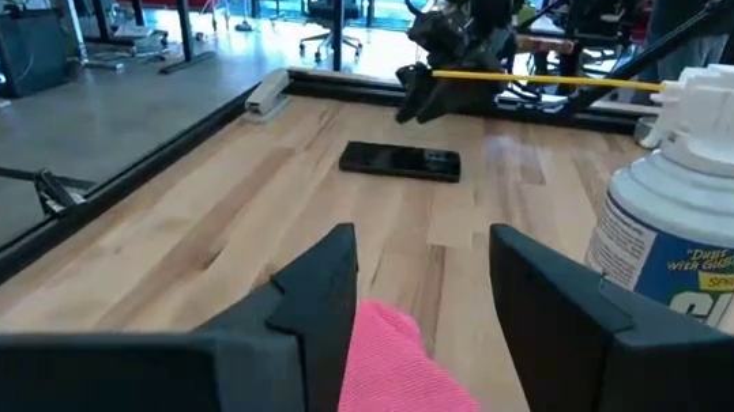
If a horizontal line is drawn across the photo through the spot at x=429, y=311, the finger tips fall above it.
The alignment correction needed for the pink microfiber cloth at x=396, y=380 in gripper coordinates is 0.2 inches left and 5.4 inches down.
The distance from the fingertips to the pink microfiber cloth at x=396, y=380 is 6.5 inches.
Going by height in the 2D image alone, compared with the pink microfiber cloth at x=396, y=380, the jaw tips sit higher.
